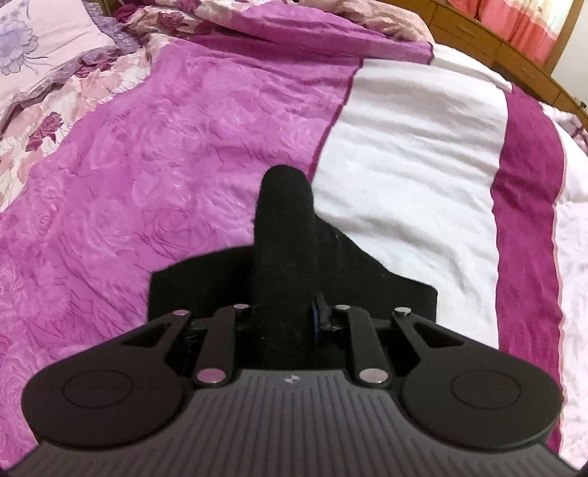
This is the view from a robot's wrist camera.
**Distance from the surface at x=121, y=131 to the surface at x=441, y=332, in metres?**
About 0.415 meters.

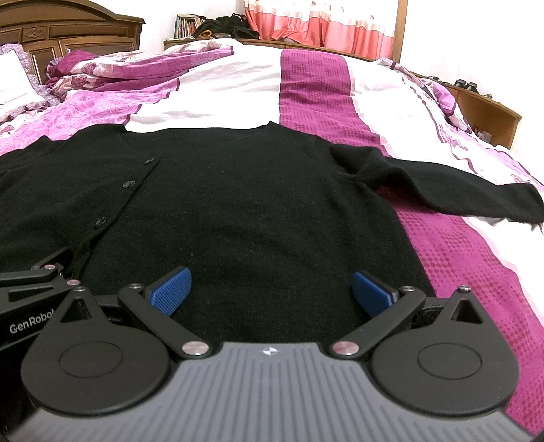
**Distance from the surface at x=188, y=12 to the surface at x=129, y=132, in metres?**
About 2.716 meters.

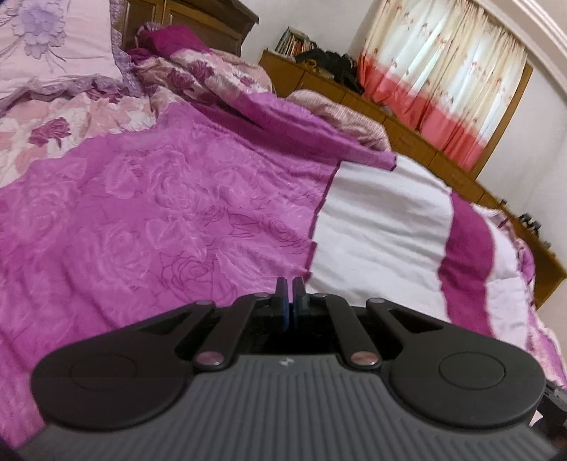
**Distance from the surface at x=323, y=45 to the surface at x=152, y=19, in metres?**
About 1.954 meters.

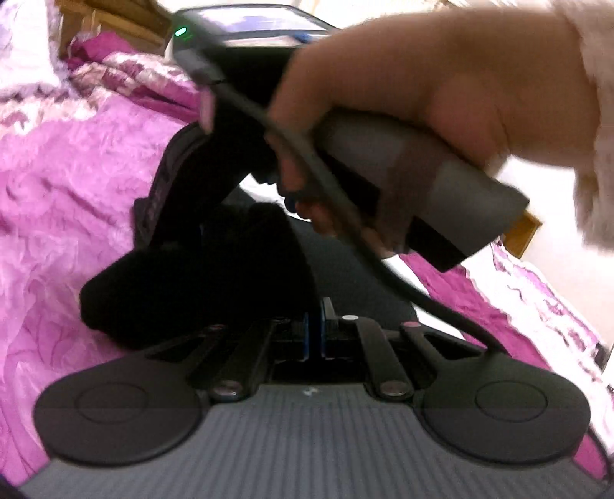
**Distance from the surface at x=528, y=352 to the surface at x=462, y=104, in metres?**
About 0.471 meters.

